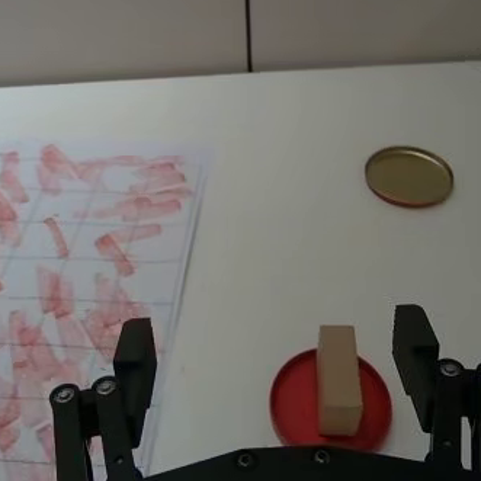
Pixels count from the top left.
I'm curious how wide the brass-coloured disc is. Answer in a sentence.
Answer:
To fit around the brass-coloured disc, the fingers should spread 6.5 centimeters.
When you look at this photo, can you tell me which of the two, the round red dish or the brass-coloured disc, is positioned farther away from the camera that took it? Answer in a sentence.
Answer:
Of the round red dish and the brass-coloured disc, the camera is farther from the brass-coloured disc.
